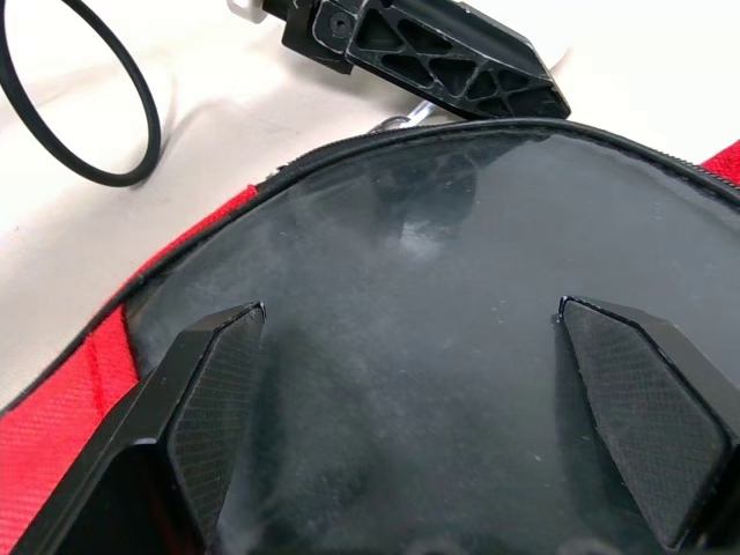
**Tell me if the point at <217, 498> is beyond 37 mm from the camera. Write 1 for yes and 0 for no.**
1

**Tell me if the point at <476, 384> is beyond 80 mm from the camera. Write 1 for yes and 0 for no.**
1

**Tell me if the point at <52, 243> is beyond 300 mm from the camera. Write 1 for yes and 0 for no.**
0

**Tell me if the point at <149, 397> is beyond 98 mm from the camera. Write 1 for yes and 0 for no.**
0

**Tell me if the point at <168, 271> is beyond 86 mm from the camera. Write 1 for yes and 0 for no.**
1

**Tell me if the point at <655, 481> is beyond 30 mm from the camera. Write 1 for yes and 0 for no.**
1

